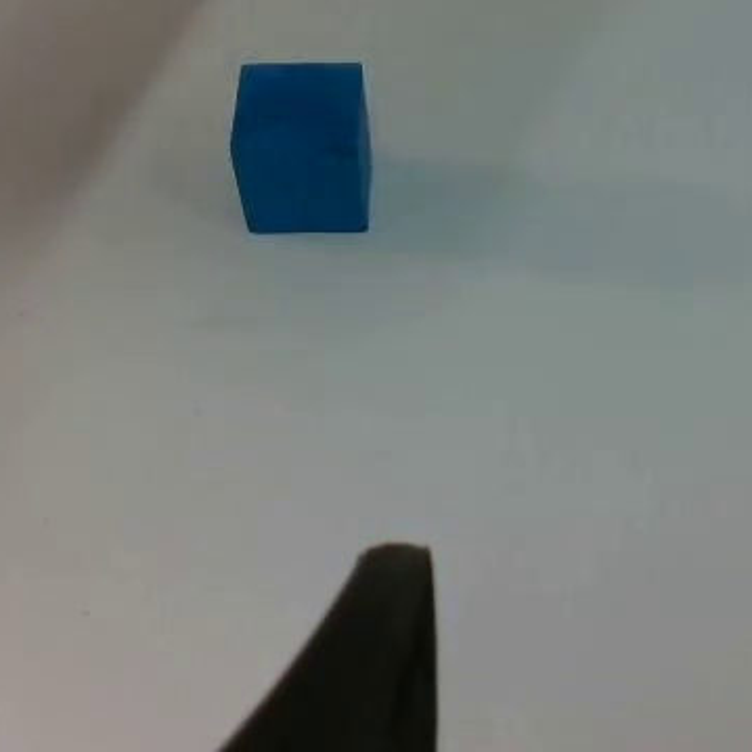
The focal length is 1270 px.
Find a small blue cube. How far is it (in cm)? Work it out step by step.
Position in the image: (298, 128)
Edges: (298, 66), (302, 231)
Size in pixels = √((302 - 298)² + (231 - 66)²) = 165 px
Physical size ≈ 6.4 cm
Distance from the camera = focal length · physical size / size in pixels = 1270 · 6.4 / 165 = 49.3 cm
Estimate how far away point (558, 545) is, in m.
0.41
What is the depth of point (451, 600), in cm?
40.2
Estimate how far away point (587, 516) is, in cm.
42.2
